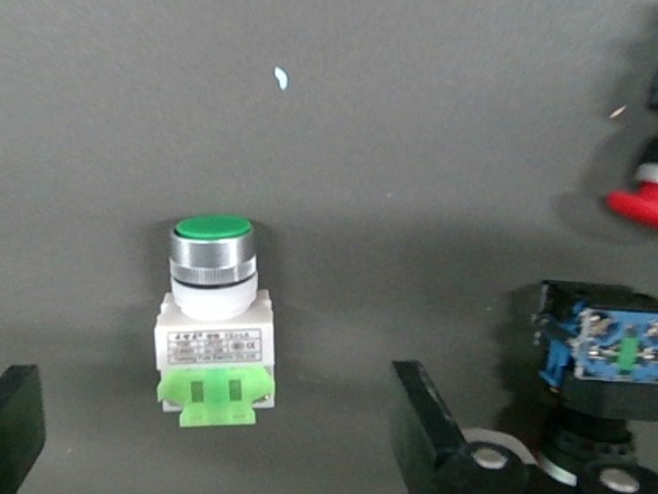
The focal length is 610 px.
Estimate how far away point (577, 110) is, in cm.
20.5
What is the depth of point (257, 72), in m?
0.199
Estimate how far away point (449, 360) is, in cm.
22.1
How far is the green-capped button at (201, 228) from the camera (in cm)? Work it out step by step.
Actual size ≈ 2.4 cm
Edge pixels: (175, 228), (250, 228)
Apparent size = 250 - 175 = 75 px
Distance = focal length · actual size / apparent size = 610 · 2.4 / 75 = 19.5 cm
